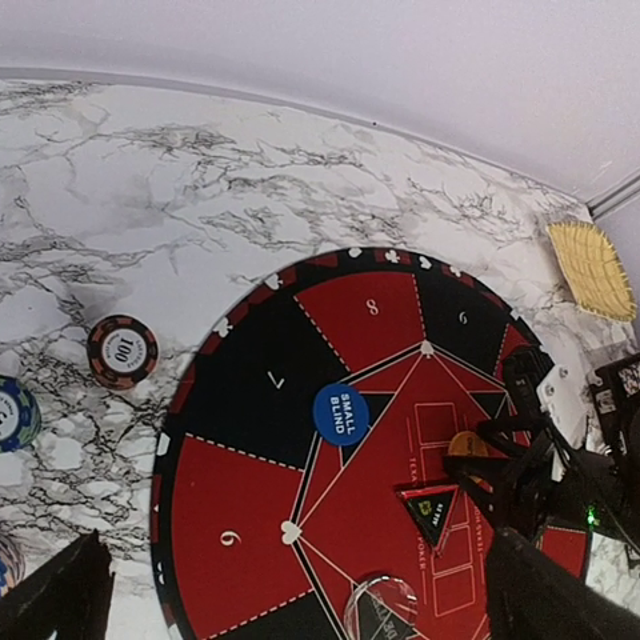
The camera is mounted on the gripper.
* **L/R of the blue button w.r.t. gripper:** right
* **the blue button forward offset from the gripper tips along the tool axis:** 22 centimeters
